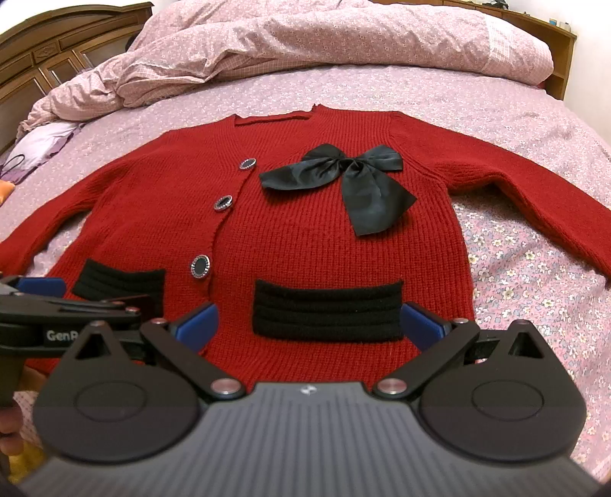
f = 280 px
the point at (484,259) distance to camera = 214 mm
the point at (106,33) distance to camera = 1089 mm
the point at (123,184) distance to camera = 328 mm
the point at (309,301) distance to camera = 214 mm
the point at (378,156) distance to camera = 302 mm
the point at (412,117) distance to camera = 369 mm
